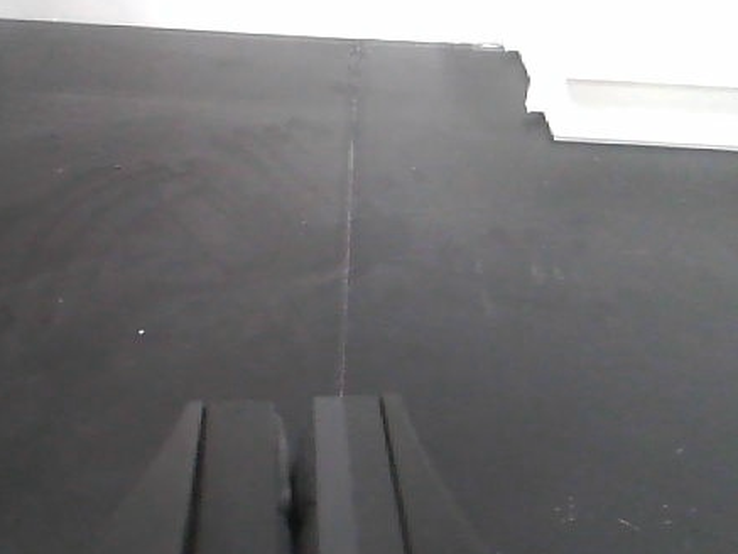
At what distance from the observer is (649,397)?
37.1 centimetres

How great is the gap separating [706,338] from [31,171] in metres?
0.39

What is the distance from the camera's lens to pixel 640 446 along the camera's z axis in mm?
346

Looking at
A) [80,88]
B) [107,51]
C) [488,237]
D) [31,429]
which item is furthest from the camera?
[107,51]

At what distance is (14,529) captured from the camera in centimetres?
28.5

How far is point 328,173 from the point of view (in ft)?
1.73

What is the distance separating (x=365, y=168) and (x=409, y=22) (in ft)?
0.89

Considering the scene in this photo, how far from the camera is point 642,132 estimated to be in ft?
1.90

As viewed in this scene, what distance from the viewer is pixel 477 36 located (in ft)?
2.49

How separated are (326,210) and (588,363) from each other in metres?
0.17

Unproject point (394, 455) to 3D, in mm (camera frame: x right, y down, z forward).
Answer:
(3, 20, 98)

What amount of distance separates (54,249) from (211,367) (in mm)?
131

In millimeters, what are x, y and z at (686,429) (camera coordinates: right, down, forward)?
(127, 61, 357)

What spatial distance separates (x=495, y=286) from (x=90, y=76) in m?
0.39

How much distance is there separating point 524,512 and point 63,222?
29.2 cm

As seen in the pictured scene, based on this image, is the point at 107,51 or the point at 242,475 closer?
the point at 242,475

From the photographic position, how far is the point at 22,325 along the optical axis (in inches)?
14.85

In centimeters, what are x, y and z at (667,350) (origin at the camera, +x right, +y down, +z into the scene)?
(13.5, 3.3, 40.1)

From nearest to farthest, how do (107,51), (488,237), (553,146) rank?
(488,237), (553,146), (107,51)

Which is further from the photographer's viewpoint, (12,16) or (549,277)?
(12,16)

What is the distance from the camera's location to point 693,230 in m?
0.50

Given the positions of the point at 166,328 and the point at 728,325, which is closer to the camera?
the point at 166,328

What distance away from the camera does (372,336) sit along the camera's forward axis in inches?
15.36
